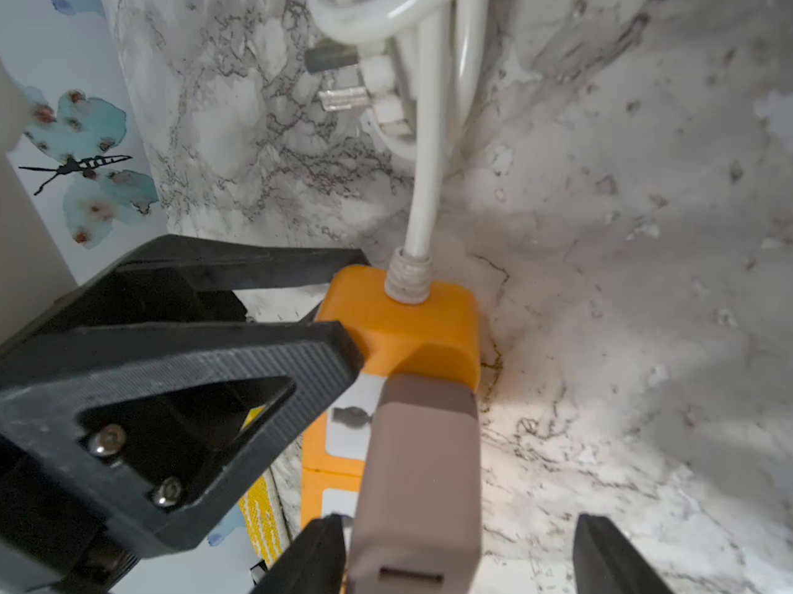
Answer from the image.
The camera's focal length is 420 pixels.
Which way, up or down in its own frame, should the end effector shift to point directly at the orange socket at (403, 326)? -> Up.
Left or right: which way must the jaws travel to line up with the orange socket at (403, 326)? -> Left.
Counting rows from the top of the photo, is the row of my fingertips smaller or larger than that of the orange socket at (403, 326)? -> Larger.
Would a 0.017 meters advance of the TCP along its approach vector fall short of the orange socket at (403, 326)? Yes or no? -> Yes.
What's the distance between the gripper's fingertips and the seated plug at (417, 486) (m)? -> Around 0.020 meters.
